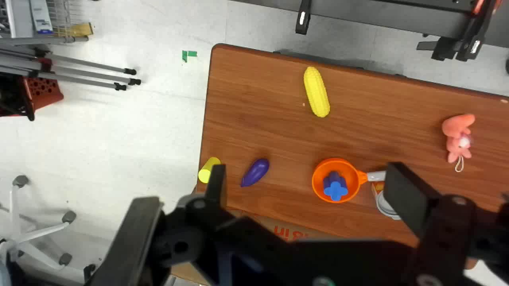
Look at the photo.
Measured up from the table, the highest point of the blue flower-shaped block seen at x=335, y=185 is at 0.043 m.
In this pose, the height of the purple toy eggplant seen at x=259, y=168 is 0.030 m.
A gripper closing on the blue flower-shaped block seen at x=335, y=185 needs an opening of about 0.048 m.
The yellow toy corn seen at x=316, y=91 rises 0.027 m from the table.
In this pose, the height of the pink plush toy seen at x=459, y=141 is 0.024 m.
